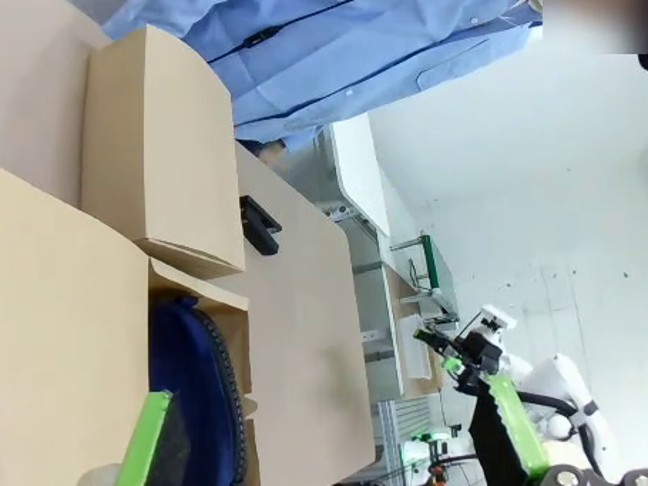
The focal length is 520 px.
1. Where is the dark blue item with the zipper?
Inside the open cardboard box
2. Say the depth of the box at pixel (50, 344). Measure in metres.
0.276m
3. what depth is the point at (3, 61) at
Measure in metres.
0.403m
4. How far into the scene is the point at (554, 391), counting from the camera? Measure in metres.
0.919m
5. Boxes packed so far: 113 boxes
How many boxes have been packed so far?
113 boxes
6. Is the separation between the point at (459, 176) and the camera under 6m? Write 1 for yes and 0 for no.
1
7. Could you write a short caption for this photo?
A robot's gripper reaches toward an open cardboard box on a table while someone in blue stands nearby.
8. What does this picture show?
It shows a tilted view of a workspace with an open cardboard box holding a dark blue zippered item, a small black object on the table, a person in blue clothing, and robot arms with green-trimmed parts.
